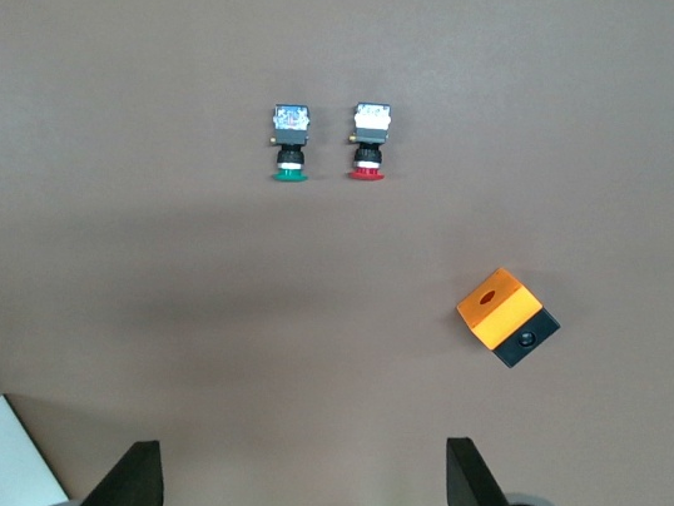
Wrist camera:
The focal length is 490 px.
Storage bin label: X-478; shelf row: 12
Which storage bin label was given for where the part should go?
X-478
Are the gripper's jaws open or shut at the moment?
The gripper is open, with a wide gap between its jaws.
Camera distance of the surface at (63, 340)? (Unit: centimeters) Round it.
60
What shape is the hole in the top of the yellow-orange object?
The hole is round.
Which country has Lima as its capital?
Peru
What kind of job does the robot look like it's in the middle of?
Possibly picking up or assembling push-button parts
